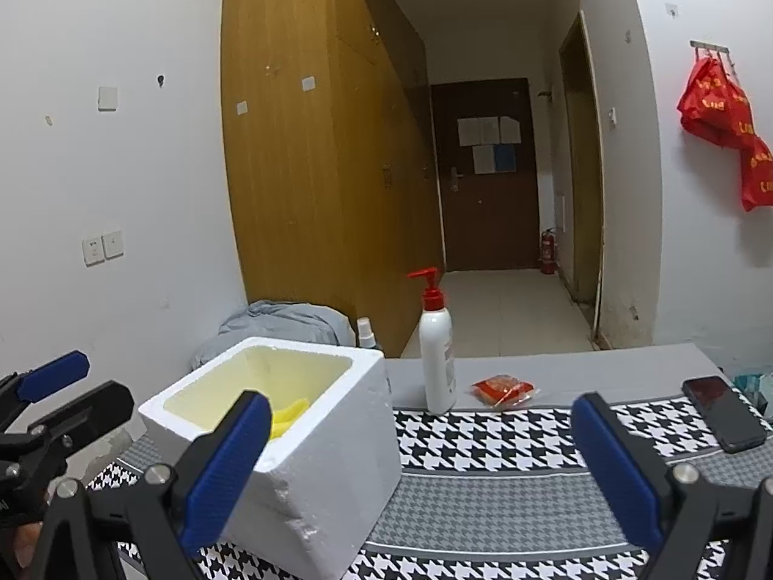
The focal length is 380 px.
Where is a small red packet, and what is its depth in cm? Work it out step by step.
Location: (505, 390)
Opposite edges: (474, 394), (533, 386)
Span in pixels = sqrt((533 - 474)^2 + (394 - 386)^2) = 60 px
Physical span: about 8.5 cm
Depth = focal length * physical span / span in pixels = 380 * 8.5 / 60 = 53.8 cm
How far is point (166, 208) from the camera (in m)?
1.198
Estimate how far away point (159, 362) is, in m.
1.146
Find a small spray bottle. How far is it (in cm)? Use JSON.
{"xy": [366, 334], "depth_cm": 52.6}
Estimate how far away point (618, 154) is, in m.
1.559
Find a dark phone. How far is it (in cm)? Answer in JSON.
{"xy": [723, 414], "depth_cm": 35.4}
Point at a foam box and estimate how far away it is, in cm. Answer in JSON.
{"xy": [291, 459], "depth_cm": 21.1}
